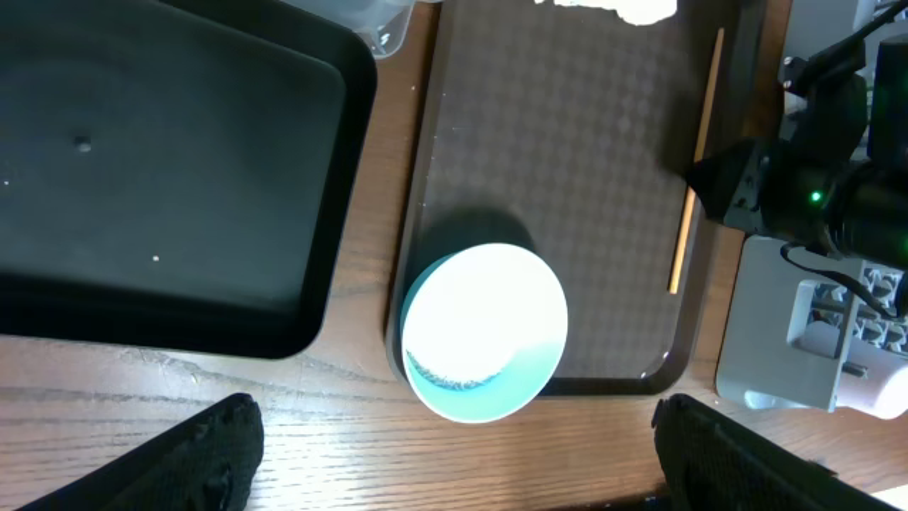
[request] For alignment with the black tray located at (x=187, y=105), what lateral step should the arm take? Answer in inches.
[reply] 5.9 left
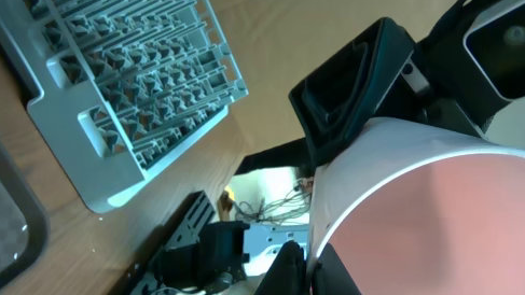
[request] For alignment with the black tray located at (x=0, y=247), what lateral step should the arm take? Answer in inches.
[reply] 12.3 left
